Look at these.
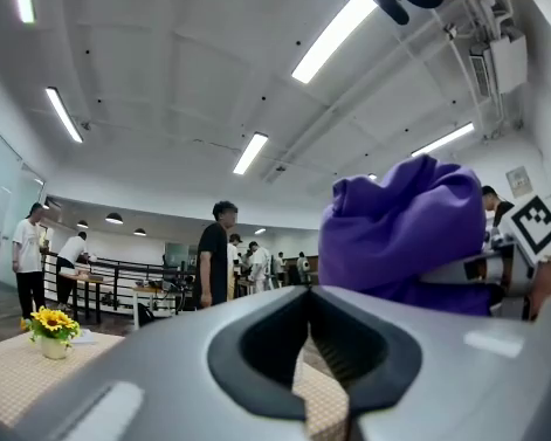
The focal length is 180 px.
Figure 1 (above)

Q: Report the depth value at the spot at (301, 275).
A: 5.87 m
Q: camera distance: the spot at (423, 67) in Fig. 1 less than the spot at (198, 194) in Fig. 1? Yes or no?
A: yes
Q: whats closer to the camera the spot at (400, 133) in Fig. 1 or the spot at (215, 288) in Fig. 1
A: the spot at (215, 288) in Fig. 1
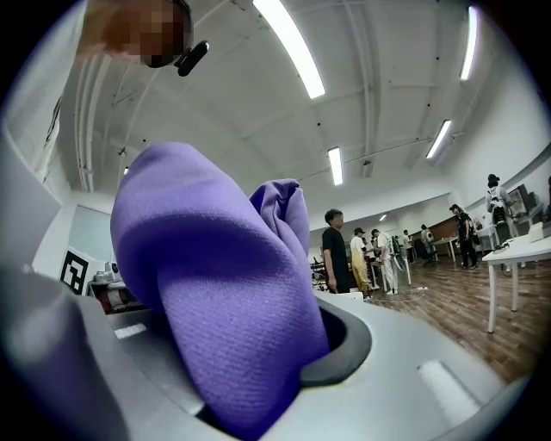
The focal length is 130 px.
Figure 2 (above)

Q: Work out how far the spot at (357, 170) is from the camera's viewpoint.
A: 3.38 m
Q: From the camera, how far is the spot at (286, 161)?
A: 3.20 m
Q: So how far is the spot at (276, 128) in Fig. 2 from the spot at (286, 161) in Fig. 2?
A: 0.99 m
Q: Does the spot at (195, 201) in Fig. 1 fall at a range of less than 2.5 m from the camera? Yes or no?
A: no
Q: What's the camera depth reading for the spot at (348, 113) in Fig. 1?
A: 2.31 m
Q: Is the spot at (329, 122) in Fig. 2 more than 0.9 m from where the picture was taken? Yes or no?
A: yes
